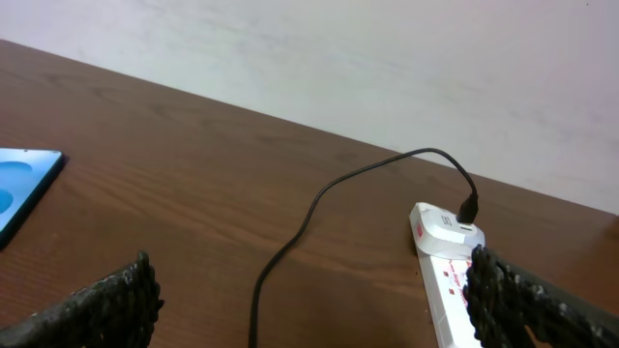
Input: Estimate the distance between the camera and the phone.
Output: ~330mm.
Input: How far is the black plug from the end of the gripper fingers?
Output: ~298mm.
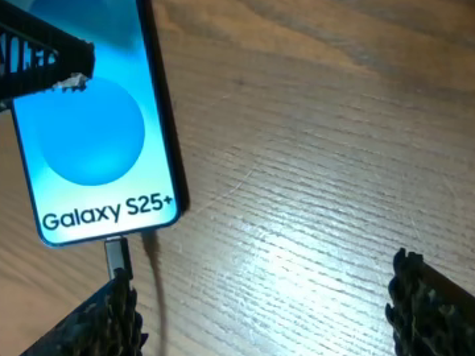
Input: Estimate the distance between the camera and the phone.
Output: ~220mm.
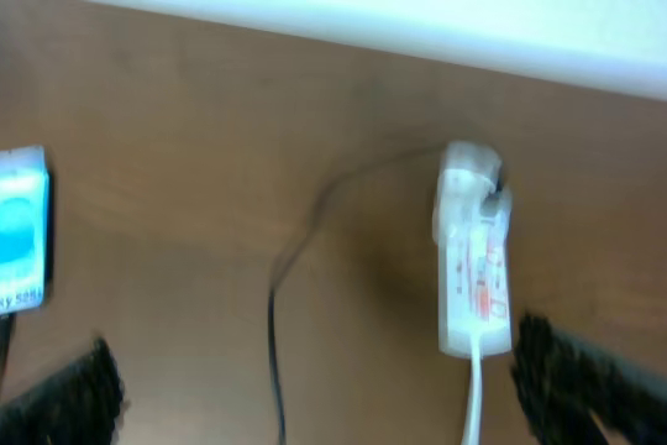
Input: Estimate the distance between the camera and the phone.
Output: ~395mm.
